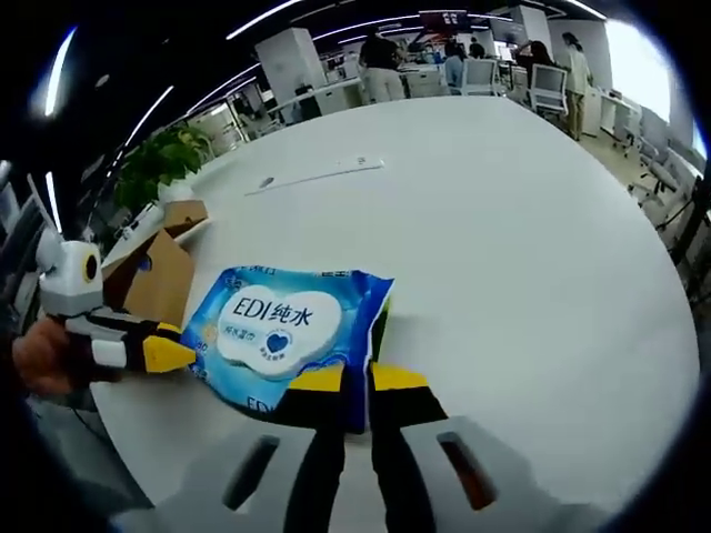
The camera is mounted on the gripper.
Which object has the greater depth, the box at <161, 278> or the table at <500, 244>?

The box

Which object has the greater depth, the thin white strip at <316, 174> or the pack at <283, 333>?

The thin white strip

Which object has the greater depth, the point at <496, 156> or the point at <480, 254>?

The point at <496, 156>

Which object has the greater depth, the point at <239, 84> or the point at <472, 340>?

The point at <239, 84>

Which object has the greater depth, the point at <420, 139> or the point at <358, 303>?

The point at <420, 139>

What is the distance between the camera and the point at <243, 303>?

Approximately 0.176 m

